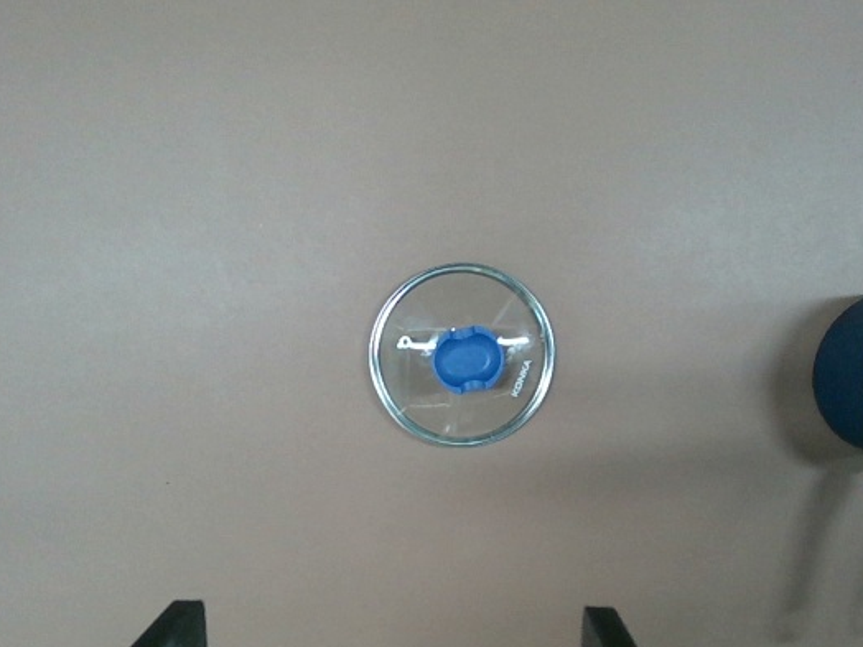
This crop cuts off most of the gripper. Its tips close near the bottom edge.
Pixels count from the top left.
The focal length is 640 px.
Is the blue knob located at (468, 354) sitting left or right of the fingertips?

right

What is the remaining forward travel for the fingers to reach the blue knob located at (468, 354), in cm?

39.0 centimeters

